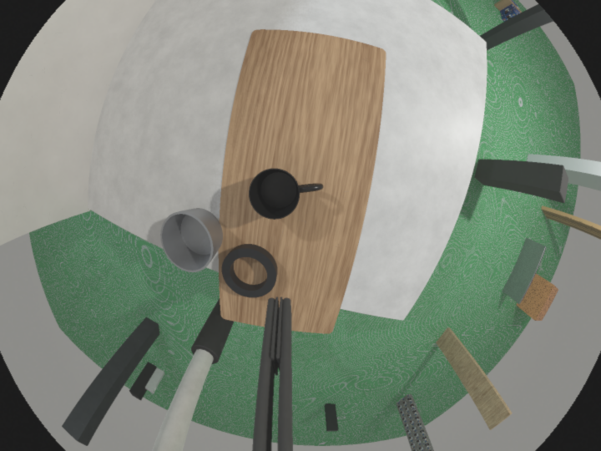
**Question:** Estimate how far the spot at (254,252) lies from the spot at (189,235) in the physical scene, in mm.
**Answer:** 150

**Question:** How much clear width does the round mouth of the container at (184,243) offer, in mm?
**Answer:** 108

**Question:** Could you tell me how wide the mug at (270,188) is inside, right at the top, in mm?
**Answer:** 74

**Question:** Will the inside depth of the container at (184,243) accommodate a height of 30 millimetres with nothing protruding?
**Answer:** yep

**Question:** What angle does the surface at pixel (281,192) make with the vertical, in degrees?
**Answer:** 90

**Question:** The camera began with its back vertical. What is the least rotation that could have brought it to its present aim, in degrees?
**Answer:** 75

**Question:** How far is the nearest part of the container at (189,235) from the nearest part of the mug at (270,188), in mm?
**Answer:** 90

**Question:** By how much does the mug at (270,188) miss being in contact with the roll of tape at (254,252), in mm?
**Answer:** 79

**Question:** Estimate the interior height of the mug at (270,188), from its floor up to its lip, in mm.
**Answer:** 63

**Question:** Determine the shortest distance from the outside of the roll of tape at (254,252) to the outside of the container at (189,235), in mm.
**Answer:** 19

